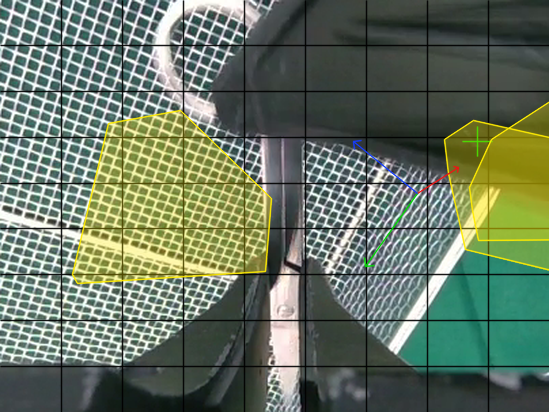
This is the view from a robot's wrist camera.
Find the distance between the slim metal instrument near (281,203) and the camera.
0.14 m.
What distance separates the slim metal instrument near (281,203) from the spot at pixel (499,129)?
0.06 m.
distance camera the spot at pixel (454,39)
0.09 m.
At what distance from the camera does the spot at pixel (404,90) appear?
0.10 m.
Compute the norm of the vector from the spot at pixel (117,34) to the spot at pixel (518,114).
0.19 m.
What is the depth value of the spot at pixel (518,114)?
0.09 m.
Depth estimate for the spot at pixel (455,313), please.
0.35 m.
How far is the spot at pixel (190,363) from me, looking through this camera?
0.08 m.
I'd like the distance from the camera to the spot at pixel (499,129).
0.09 m.
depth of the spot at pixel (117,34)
0.23 m.
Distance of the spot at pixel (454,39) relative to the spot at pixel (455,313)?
0.29 m.
